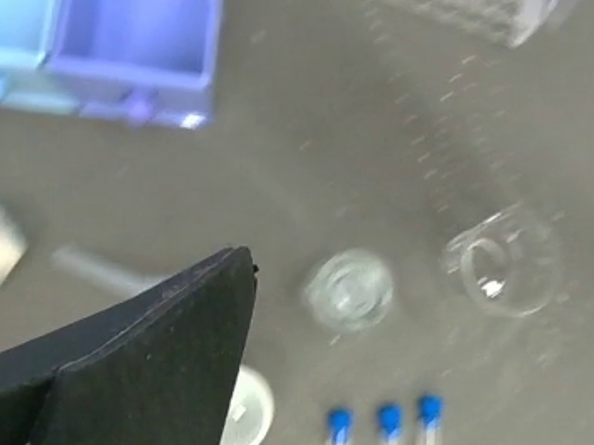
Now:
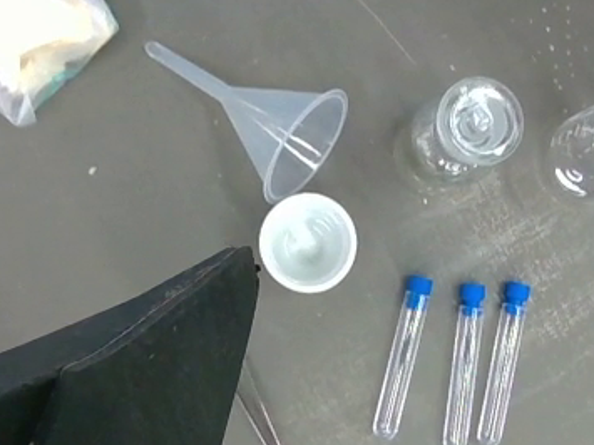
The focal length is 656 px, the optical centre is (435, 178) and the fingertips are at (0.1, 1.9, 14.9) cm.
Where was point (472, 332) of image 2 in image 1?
out of view
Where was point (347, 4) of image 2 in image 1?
[235, 174]
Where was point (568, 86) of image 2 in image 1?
[450, 205]
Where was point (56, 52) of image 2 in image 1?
out of view
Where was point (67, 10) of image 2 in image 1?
out of view
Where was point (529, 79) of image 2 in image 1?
[412, 209]
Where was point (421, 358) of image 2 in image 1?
out of view
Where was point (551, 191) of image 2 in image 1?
[449, 305]
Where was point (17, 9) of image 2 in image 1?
out of view
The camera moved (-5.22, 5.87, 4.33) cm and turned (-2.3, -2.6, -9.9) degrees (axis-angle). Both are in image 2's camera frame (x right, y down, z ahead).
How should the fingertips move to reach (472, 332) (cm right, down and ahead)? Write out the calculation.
Same point in image 1: out of view, so can't triangulate
Estimated depth ~ 35.6 cm
Right of the camera = (x - centre x) * depth / focal length = (472 - 435) * 35.6 / 656 = 2.0 cm
Down from the camera = (y - centre y) * depth / focal length = (332 - 178) * 35.6 / 656 = 8.4 cm
From the fingertips = (right, down, depth) - fingertips = (2.0, 8.4, 35.6) - (0.1, 1.9, 14.9) = (1.9, 6.5, 20.7) cm
Would the fingertips close on that exact spot? no
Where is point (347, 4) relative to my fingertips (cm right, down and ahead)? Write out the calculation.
Same point in image 1: (235, 174)
Lens distortion: small
Without the rotation = (235, 174) rotated by (2.3, 2.6, 9.9) degrees = (272, 117)
Parallax in y = 117 - 4 = 113 px
Pixels from centre = 117 - 178 = -61 px
Depth = (focal length * move down - pixels from centre * move ahead) / parallax = (656 * 5.87 - (-61) * 4.33) / 113 = (3850.72 - (-264.13)) / 113 = 4114.85 / 113 = 36.4 cm
Right of the camera = (x - centre x) * depth / focal length = (347 - 435) * 36.4 / 656 = -4.9 cm
Down from the camera = (y - centre y) * depth / focal length = (4 - 178) * 36.4 / 656 = -9.7 cm
From the fingertips = (right, down, depth) - fingertips = (-4.9, -9.7, 36.4) - (0.1, 1.9, 14.9) = (-5.0, -11.6, 21.5) cm
Would the fingertips close on that exact spot? no
